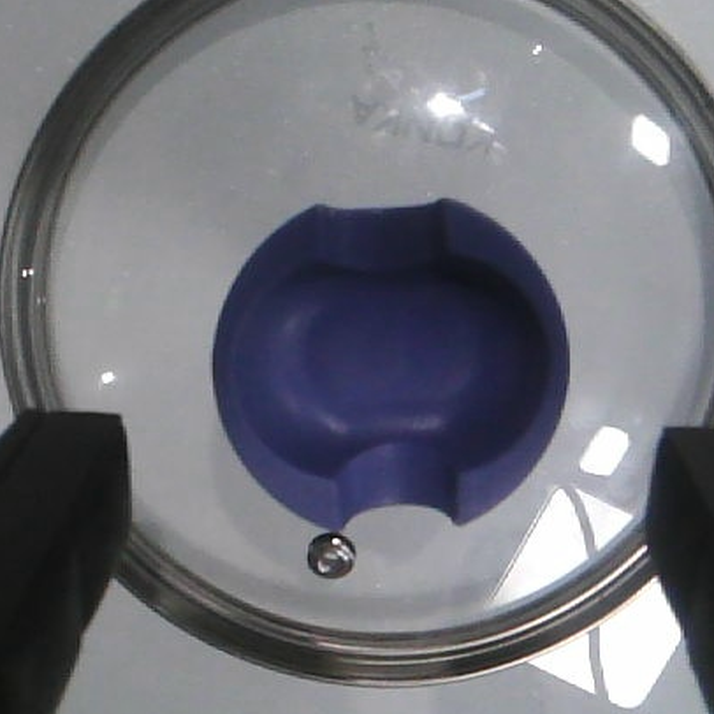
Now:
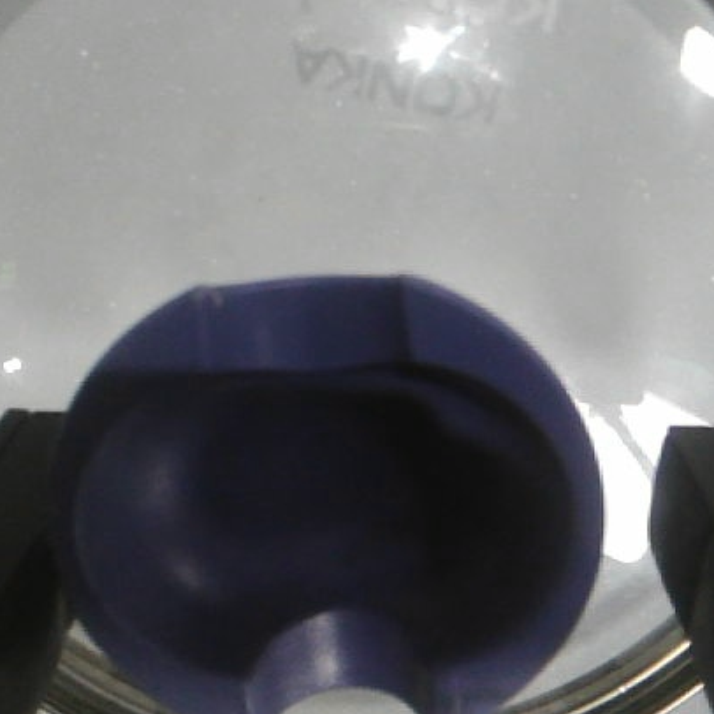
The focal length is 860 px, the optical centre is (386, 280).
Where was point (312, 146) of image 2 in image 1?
[363, 167]
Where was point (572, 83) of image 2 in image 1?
[547, 134]
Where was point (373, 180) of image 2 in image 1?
[405, 194]
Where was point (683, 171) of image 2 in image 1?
[624, 199]
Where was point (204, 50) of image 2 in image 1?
[294, 97]
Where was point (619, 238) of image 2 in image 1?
[579, 245]
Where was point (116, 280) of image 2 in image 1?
[214, 257]
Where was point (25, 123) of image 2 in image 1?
[163, 141]
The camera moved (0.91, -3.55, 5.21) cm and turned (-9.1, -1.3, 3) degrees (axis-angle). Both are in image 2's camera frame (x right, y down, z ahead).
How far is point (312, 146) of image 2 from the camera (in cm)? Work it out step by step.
Match in image 1: (363, 167)
Lens distortion: small
With the camera's turn undone = (363, 167) rotated by (9.1, 1.3, -3) degrees = (372, 25)
Disparity in y = 25 - 146 = -121 px
Pixels from centre = 25 - 280 = -255 px
Depth = (focal length * move down - pixels from centre * move ahead) / disparity = (860 * (-3.55) - (-255) * 5.21) / (-121) = (-3053 - (-1328.55)) / (-121) = -1724.45 / (-121) = 14.3 cm
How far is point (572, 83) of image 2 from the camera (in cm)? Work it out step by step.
Match in image 1: (547, 134)
Lens distortion: small
With the camera's turn undone = (547, 134) rotated by (9.1, 1.3, -3) degrees = (563, -22)
Disparity in y = -22 - 83 = -105 px
Pixels from centre = -22 - 280 = -302 px
Depth = (focal length * move down - pixels from centre * move ahead) / disparity = (860 * (-3.55) - (-302) * 5.21) / (-105) = (-3053 - (-1573.42)) / (-105) = -1479.58 / (-105) = 14.1 cm
